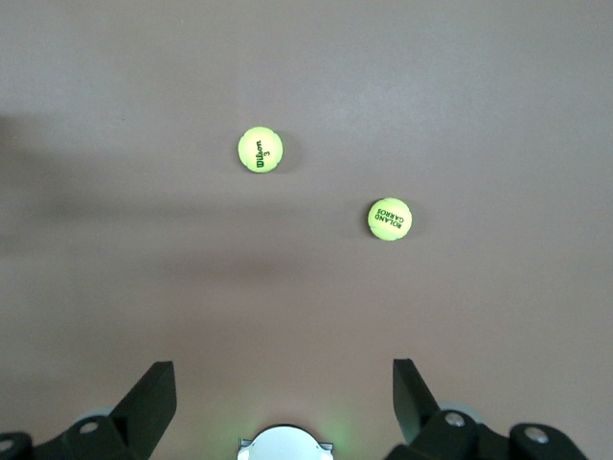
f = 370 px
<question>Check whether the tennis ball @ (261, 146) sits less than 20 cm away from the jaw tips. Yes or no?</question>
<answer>no</answer>
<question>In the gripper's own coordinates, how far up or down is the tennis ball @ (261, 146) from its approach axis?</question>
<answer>14.0 cm up</answer>
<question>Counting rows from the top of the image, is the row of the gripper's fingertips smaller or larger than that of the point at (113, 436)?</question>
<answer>smaller</answer>
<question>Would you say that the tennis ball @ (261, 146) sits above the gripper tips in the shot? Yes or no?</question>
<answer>yes</answer>
